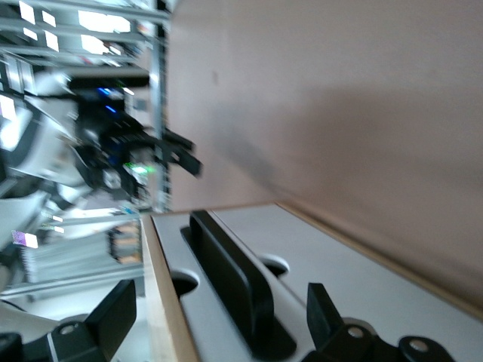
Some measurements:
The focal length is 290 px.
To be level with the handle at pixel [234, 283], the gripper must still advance 0.023 metres.
